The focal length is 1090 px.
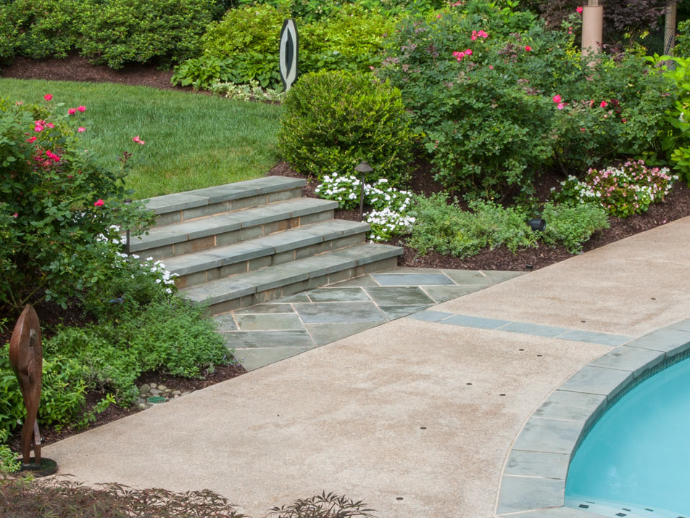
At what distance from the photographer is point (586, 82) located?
443 inches

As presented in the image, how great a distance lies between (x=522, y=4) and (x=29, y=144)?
12054 mm

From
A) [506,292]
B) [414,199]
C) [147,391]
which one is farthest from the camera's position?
[414,199]

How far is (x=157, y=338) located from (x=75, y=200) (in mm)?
958

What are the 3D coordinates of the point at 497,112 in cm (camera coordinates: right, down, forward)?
(138, -132, 997)

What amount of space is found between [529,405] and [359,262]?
10.2ft

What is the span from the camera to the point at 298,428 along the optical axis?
5.62 metres

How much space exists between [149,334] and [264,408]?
1.02 m

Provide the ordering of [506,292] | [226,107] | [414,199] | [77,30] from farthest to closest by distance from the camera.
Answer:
1. [77,30]
2. [226,107]
3. [414,199]
4. [506,292]

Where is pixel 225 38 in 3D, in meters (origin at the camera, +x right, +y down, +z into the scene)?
(-1.59, -2.92, 14.38)

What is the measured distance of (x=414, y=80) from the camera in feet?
35.7

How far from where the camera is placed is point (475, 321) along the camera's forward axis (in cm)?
764

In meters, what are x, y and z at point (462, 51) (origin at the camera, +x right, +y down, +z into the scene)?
(1.14, -2.03, 10.78)

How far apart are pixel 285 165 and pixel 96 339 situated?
4.52m

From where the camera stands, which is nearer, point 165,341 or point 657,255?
point 165,341

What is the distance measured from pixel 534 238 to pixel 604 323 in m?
2.18

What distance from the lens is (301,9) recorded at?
15.6 metres

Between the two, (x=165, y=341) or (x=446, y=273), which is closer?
(x=165, y=341)

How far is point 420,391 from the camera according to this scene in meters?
6.23

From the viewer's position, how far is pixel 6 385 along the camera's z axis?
5.39 m

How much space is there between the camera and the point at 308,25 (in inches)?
548

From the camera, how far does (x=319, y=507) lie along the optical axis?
7.57 ft

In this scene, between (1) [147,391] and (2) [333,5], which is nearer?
(1) [147,391]
